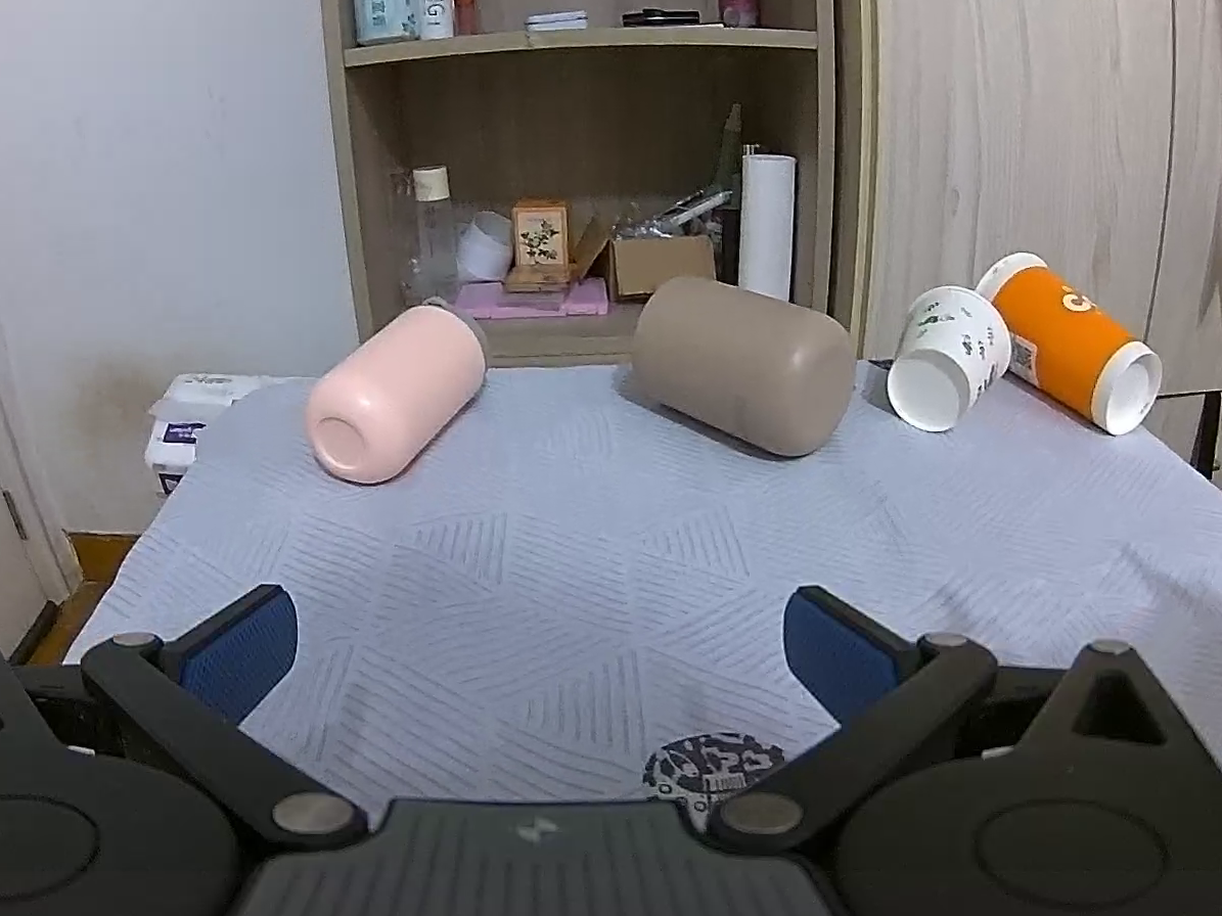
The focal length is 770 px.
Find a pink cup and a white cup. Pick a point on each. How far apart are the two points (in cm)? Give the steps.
Pink cup: pixel (382, 404), depth ≈ 34.9 cm
White cup: pixel (957, 344), depth ≈ 37.2 cm
Offset in the image plane ≈ 30.4 cm
Depth offset = 37.2 − 34.9 = 2.3 cm
Distance = √(offset in the image plane² + depth offset²) = √(30.4² + 2.3²) = 30.5 cm
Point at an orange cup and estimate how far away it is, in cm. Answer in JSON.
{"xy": [1076, 353], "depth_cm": 38.0}
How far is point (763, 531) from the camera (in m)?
0.318
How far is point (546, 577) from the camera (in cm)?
30.0
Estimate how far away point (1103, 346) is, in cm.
36.3
